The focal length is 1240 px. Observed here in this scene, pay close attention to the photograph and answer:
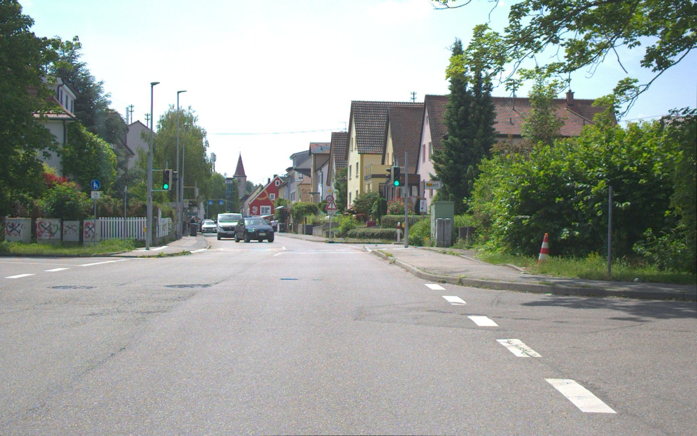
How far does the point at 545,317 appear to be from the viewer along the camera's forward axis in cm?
1690

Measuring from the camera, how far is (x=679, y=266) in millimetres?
26581

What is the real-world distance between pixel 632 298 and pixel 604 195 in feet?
28.7

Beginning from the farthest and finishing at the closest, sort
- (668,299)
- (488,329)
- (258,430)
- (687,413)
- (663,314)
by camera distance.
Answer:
(668,299), (663,314), (488,329), (687,413), (258,430)

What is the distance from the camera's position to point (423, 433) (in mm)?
8226

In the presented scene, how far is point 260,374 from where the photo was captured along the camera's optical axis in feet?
35.7

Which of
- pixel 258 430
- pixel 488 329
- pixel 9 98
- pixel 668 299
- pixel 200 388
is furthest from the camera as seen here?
pixel 9 98

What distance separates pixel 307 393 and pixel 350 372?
1.37 meters

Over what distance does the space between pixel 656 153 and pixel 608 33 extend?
168 inches

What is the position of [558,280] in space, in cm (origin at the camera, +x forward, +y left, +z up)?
(2237, -381, -120)

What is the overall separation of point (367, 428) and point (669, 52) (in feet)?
58.6

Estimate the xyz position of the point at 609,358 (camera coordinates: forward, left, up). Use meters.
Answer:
(12.38, -2.62, -1.43)

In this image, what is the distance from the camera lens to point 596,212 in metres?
28.6

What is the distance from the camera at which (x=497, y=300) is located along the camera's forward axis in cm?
1963

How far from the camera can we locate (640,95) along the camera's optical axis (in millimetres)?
26098

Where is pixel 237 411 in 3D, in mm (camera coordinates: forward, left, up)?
(8978, 782, -1421)

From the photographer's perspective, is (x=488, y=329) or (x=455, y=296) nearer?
(x=488, y=329)

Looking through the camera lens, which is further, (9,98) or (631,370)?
(9,98)

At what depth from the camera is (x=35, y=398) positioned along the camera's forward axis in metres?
9.42

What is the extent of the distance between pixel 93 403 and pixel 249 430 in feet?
4.96

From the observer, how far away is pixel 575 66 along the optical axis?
24.4 m

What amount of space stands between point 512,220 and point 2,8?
19237 mm

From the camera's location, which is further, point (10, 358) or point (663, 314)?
point (663, 314)
